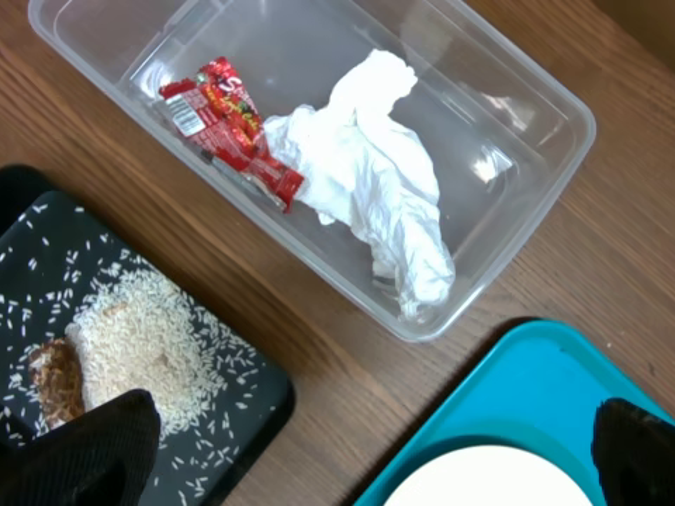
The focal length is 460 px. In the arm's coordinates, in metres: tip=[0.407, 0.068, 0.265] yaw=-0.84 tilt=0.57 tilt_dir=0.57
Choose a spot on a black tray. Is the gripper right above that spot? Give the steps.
Black tray: at (56, 229)
Spot straight below the gripper: (342, 334)
Offset right in the picture ≈ -0.222 m
Offset up in the picture ≈ 0.078 m
Picture right, in the arm's axes = (cos(yaw), sin(yaw)) = (cos(-0.84), sin(-0.84)) = (0.667, -0.745)
Picture up, in the arm's axes = (-sin(yaw), cos(yaw)) = (0.745, 0.667)
Move = offset right × picture right + offset up × picture up = -0.222 × (0.667, -0.745) + 0.078 × (0.745, 0.667) = (-0.090, 0.217) m
Goal = tip + move = (0.407, 0.068) + (-0.090, 0.217) = (0.317, 0.285) m
Distance to move = √((-0.090)² + 0.217²) = 0.235 m
Lined up (within 0.02 m)? 0.235 ≥ 0.02, so no
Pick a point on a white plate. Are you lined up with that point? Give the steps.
White plate: at (481, 475)
Spot straight below the gripper: (342, 334)
Offset right in the picture ≈ 0.110 m
Offset up in the picture ≈ -0.111 m
Picture right, in the arm's axes = (cos(yaw), sin(yaw)) = (cos(-0.84), sin(-0.84)) = (0.667, -0.745)
Picture up, in the arm's axes = (-sin(yaw), cos(yaw)) = (0.745, 0.667)
Move = offset right × picture right + offset up × picture up = 0.110 × (0.667, -0.745) + (-0.111) × (0.745, 0.667) = (-0.009, -0.156) m
Goal = tip + move = (0.407, 0.068) + (-0.009, -0.156) = (0.398, -0.088) m
Distance to move = √((-0.009)² + (-0.156)²) = 0.156 m
Lined up (within 0.02 m)? 0.156 ≥ 0.02, so no
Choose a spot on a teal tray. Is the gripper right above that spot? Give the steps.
Teal tray: at (525, 402)
Spot straight below the gripper: (342, 334)
Offset right in the picture ≈ 0.149 m
Offset up in the picture ≈ -0.056 m
Picture right, in the arm's axes = (cos(yaw), sin(yaw)) = (cos(-0.84), sin(-0.84)) = (0.667, -0.745)
Picture up, in the arm's axes = (-sin(yaw), cos(yaw)) = (0.745, 0.667)
Move = offset right × picture right + offset up × picture up = 0.149 × (0.667, -0.745) + (-0.056) × (0.745, 0.667) = (0.058, -0.148) m
Goal = tip + move = (0.407, 0.068) + (0.058, -0.148) = (0.465, -0.080) m
Distance to move = √(0.058² + (-0.148)²) = 0.159 m
Lined up (within 0.02 m)? 0.159 ≥ 0.02, so no
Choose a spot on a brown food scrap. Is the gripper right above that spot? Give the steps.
Brown food scrap: at (56, 377)
Spot straight below the gripper: (342, 334)
Offset right in the picture ≈ -0.204 m
Offset up in the picture ≈ -0.030 m
Picture right, in the arm's axes = (cos(yaw), sin(yaw)) = (cos(-0.84), sin(-0.84)) = (0.667, -0.745)
Picture up, in the arm's axes = (-sin(yaw), cos(yaw)) = (0.745, 0.667)
Move = offset right × picture right + offset up × picture up = -0.204 × (0.667, -0.745) + (-0.030) × (0.745, 0.667) = (-0.158, 0.132) m
Goal = tip + move = (0.407, 0.068) + (-0.158, 0.132) = (0.249, 0.200) m
Distance to move = √((-0.158)² + 0.132²) = 0.206 m
Lined up (within 0.02 m)? 0.206 ≥ 0.02, so no
